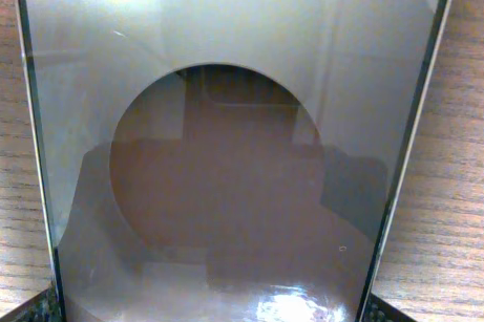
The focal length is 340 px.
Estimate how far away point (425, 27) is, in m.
0.068
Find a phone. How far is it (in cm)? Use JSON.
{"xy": [225, 109], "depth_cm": 7.1}
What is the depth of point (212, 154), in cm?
7.5
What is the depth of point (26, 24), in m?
0.067
